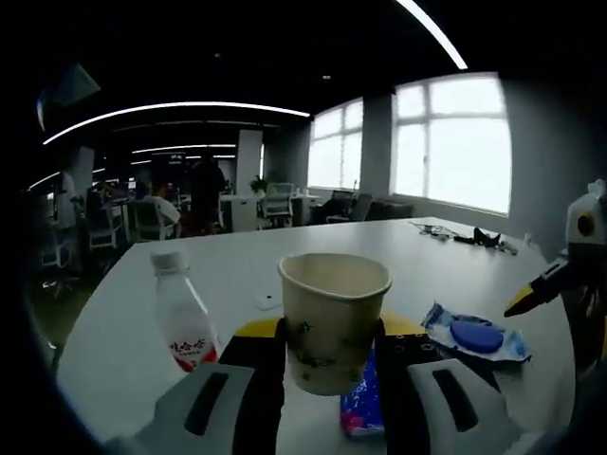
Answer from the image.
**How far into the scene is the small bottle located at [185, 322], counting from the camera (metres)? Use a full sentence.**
Relative to the camera, the small bottle located at [185, 322] sits at a depth of 0.117 metres.

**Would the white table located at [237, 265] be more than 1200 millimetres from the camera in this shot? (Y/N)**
N

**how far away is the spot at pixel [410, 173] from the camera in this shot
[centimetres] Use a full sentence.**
The spot at pixel [410, 173] has a depth from the camera of 254.1 centimetres.

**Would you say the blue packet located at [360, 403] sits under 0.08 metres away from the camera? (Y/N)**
N

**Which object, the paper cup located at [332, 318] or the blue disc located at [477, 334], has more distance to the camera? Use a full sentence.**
Depth comparison of the paper cup located at [332, 318] and the blue disc located at [477, 334]: the farther is the blue disc.

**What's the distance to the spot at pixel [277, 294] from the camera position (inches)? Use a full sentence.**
The z-distance from the camera to the spot at pixel [277, 294] is 15.5 inches.

